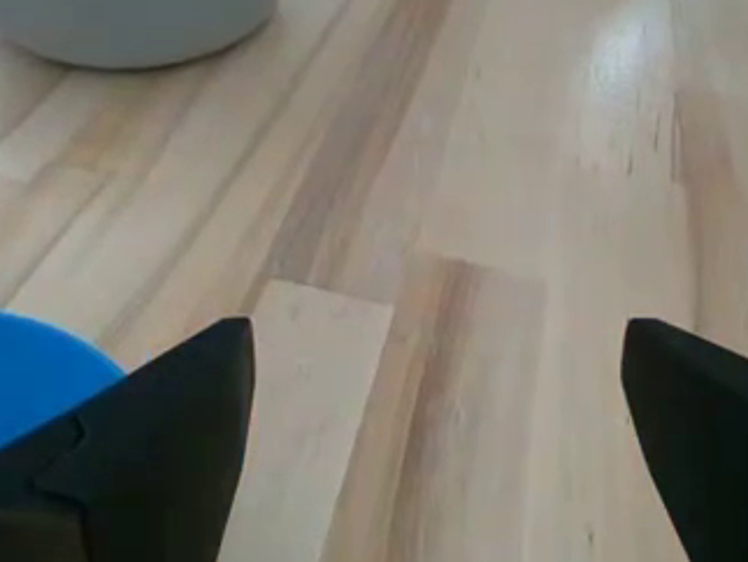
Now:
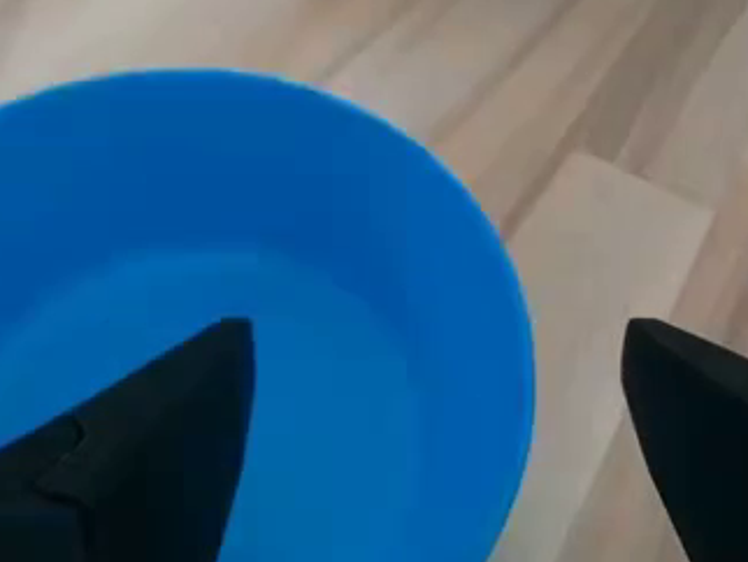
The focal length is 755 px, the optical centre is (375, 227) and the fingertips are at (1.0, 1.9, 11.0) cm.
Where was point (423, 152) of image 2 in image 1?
[99, 354]
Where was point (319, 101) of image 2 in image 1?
[5, 324]
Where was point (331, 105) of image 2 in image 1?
[17, 326]
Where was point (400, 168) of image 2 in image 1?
[85, 370]
